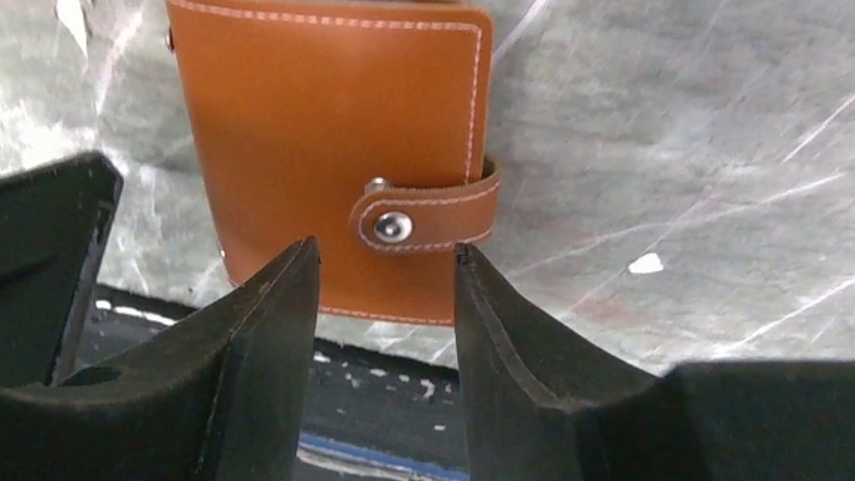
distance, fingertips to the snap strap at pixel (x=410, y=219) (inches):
0.6
